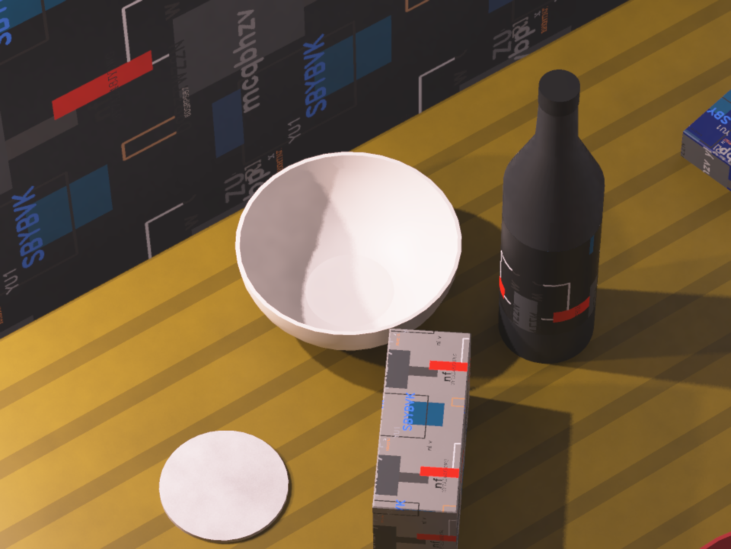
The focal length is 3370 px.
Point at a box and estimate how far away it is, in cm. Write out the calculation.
Position in the image: (422, 441)
Edges: (379, 437), (465, 444)
Size in the image = sqrt((465 - 379)**2 + (444 - 437)**2) = 86 px
True size ~ 6.4 cm
Distance = focal length * true size / size in the image = 3370 * 6.4 / 86 = 250.8 cm
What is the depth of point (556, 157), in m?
2.466
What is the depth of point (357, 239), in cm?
271.0
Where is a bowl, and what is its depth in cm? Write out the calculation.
Position in the image: (348, 249)
Edges: (236, 250), (460, 250)
Size in the image = 460 - 236 = 224 px
True size ~ 17.5 cm
Distance = focal length * true size / size in the image = 3370 * 17.5 / 224 = 263.3 cm
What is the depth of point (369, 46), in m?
3.149
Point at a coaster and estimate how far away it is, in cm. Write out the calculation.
Position in the image: (223, 486)
Edges: (159, 486), (287, 486)
Size in the image = 287 - 159 = 128 px
True size ~ 9.8 cm
Distance = focal length * true size / size in the image = 3370 * 9.8 / 128 = 258.0 cm
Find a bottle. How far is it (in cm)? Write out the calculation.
Position in the image: (550, 232)
Edges: (501, 214), (602, 218)
Size in the image = sqrt((602 - 501)**2 + (218 - 214)**2) = 101 px
True size ~ 7.5 cm
Distance = focal length * true size / size in the image = 3370 * 7.5 / 101 = 250.2 cm
